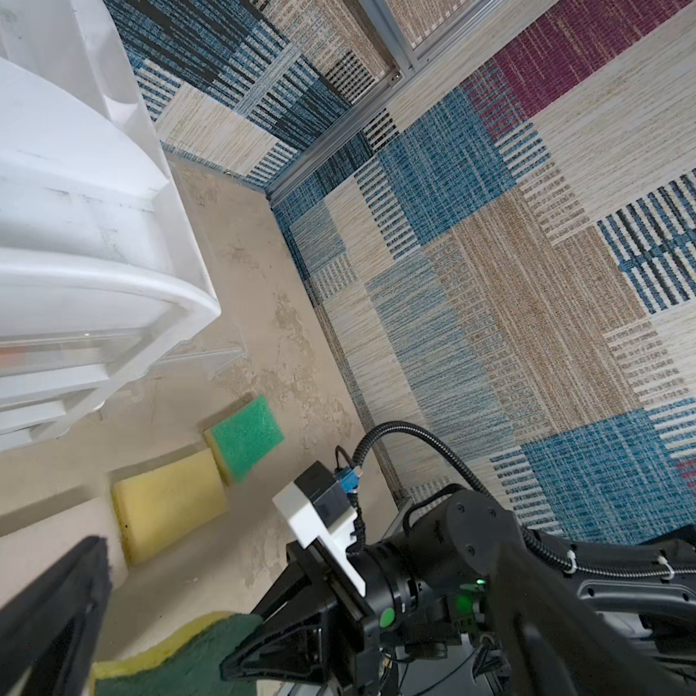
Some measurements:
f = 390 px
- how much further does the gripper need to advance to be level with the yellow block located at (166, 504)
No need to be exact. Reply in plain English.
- Measured along the approach axis, the fingertips are short of the yellow block located at (166, 504) by 9 inches.
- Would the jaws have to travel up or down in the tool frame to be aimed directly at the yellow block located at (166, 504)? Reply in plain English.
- In the tool frame, the vertical direction toward the yellow block located at (166, 504) is down.
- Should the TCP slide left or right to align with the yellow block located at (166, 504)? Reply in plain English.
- Relative to the gripper, the yellow block located at (166, 504) is on the left.
